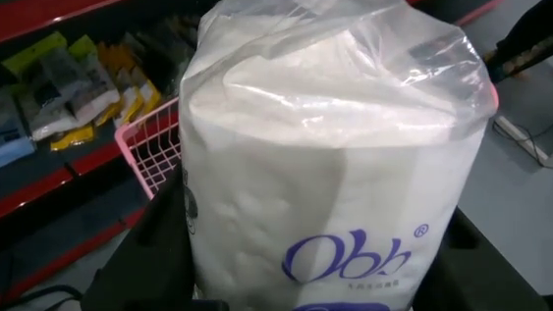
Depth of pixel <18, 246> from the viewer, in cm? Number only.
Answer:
102.4
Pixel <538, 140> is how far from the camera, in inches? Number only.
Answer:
69.2
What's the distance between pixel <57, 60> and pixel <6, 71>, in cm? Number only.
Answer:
14.8
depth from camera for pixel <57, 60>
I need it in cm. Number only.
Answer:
77.7
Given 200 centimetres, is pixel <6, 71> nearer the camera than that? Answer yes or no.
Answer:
Yes.
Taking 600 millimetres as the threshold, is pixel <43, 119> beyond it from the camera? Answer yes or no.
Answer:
Yes.
